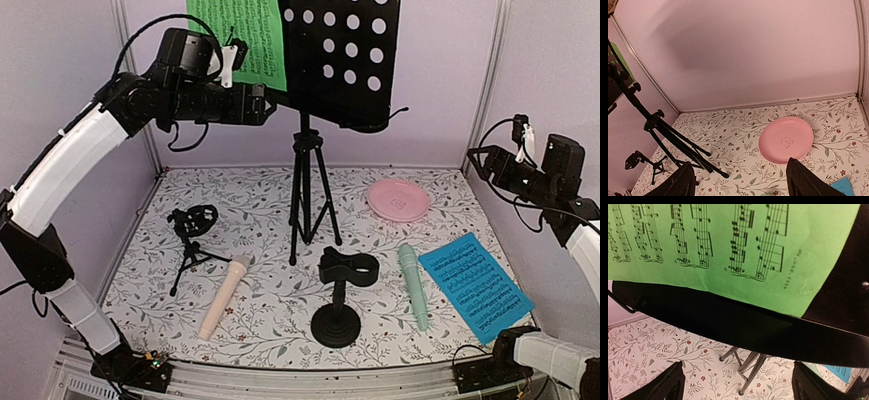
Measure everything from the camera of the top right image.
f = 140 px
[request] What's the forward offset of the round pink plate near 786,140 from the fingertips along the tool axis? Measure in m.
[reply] Approx. 0.290 metres.
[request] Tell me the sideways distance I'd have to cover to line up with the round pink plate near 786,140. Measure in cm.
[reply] My estimate is 16.9 centimetres to the right.
